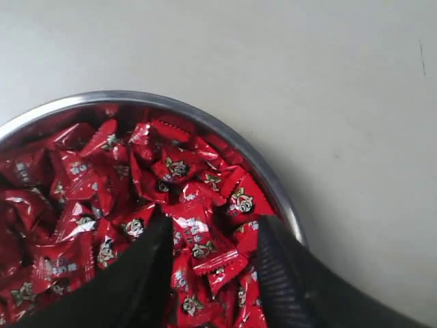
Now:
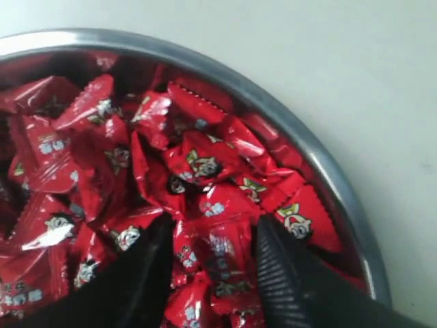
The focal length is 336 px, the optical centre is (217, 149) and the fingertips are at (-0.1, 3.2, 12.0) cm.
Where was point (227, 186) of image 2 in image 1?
[196, 181]
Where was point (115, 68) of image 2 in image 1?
[117, 114]
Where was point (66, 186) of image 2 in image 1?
[89, 194]
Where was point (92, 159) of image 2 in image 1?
[105, 171]
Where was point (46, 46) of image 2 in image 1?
[73, 104]
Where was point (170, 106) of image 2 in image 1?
[150, 129]
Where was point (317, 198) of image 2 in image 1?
[254, 181]
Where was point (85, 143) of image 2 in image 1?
[100, 162]
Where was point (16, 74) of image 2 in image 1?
[54, 125]
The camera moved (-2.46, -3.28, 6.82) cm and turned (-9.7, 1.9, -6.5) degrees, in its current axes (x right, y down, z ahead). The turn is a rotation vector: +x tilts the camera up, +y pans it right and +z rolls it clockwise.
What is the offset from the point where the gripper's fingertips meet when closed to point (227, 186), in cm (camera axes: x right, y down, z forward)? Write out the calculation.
In image 1: (196, 181)
Lens distortion: small
Corrected for the turn = (196, 181) rotated by (9.7, -1.9, 6.5) degrees = (185, 121)
Parallax in y = 121 − 186 = -65 px
Pixels from centre = 121 − 149 = -28 px
Depth = (focal length × move down − pixels from centre × move ahead) / parallax = (336 × (-3.28) − (-28) × 6.82) / (-65) = (-1102.08 − (-190.96)) / (-65) = -911.12 / (-65) = 14.0 cm
Right of the camera = (x − centre x) × depth / focal length = (227 − 217) × 14.0 / 336 = 0.4 cm
Down from the camera = (y − centre y) × depth / focal length = (186 − 149) × 14.0 / 336 = 1.5 cm
From the fingertips = (right, down, depth) − fingertips = (0.4, 1.5, 14.0) − (-0.1, 3.2, 12.0) = (0.5, -1.7, 2.0) cm
Between the fingers? no
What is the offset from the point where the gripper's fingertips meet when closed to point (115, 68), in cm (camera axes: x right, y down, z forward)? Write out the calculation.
In image 1: (117, 114)
Lens distortion: small
Corrected for the turn = (117, 114) rotated by (9.7, -1.9, 6.5) degrees = (109, 42)
Parallax in y = 42 − 68 = -26 px
Pixels from centre = 42 − 149 = -107 px
Depth = (focal length × move down − pixels from centre × move ahead) / parallax = (336 × (-3.28) − (-107) × 6.82) / (-26) = (-1102.08 − (-729.74)) / (-26) = -372.34 / (-26) = 14.3 cm
Right of the camera = (x − centre x) × depth / focal length = (115 − 217) × 14.3 / 336 = -4.3 cm
Down from the camera = (y − centre y) × depth / focal length = (68 − 149) × 14.3 / 336 = -3.4 cm
From the fingertips = (right, down, depth) − fingertips = (-4.3, -3.4, 14.3) − (-0.1, 3.2, 12.0) = (-4.2, -6.6, 2.3) cm
Between the fingers? no
